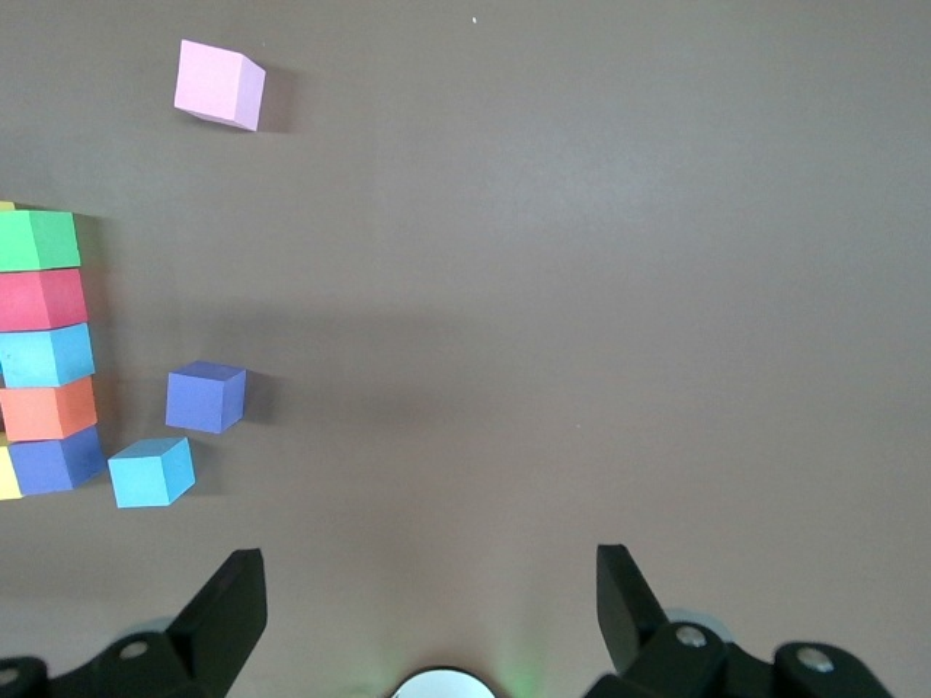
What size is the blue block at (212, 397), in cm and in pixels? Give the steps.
Physical size ≈ 7.8 cm
Edges: (168, 390), (242, 402)
Size in pixels = √((242 − 168)² + (402 − 390)²) = 75 px
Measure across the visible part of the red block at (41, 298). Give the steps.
Physical size ≈ 6.1 cm
Edges: (39, 270), (44, 328)
Size in pixels = √((44 − 39)² + (328 − 270)²) = 58 px
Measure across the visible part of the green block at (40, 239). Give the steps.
Physical size ≈ 6.0 cm
Edges: (40, 211), (40, 269)
Size in pixels = 269 − 211 = 58 px
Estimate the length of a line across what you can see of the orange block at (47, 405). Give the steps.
Physical size ≈ 5.8 cm
Edges: (45, 387), (52, 439)
Size in pixels = √((52 − 45)² + (439 − 387)²) = 52 px
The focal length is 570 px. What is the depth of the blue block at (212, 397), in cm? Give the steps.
Distance from the camera = focal length × physical size ÷ size in pixels = 570 × 7.8 ÷ 75 = 59.3 cm
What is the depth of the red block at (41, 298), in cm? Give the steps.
Distance from the camera = focal length × physical size ÷ size in pixels = 570 × 6.1 ÷ 58 = 59.9 cm
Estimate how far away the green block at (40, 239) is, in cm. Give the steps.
Distance from the camera = focal length × physical size ÷ size in pixels = 570 × 6.0 ÷ 58 = 59.0 cm
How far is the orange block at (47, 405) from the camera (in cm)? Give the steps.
Distance from the camera = focal length × physical size ÷ size in pixels = 570 × 5.8 ÷ 52 = 63.6 cm
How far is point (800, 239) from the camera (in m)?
0.609
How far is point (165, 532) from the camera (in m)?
0.701
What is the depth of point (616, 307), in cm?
63.0
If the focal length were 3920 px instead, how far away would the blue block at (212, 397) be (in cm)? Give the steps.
Distance from the camera = focal length × physical size ÷ size in pixels = 3920 × 7.8 ÷ 75 = 407.7 cm
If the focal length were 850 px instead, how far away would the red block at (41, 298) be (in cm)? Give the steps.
Distance from the camera = focal length × physical size ÷ size in pixels = 850 × 6.1 ÷ 58 = 89.4 cm
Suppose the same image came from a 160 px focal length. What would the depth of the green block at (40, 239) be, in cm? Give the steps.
Distance from the camera = focal length × physical size ÷ size in pixels = 160 × 6.0 ÷ 58 = 16.6 cm
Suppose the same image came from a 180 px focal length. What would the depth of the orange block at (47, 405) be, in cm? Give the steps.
Distance from the camera = focal length × physical size ÷ size in pixels = 180 × 5.8 ÷ 52 = 20.1 cm
